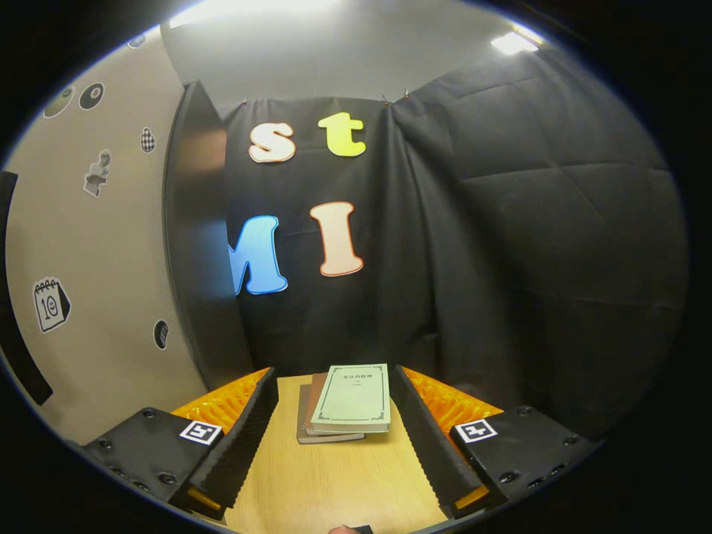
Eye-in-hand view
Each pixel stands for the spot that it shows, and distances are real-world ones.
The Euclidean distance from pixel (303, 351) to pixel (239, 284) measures 32.4 centimetres.
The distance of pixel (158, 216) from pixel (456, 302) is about 74.4 centimetres.
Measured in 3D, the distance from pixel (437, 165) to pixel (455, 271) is 39.5 centimetres.
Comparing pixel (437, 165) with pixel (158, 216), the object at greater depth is pixel (437, 165).
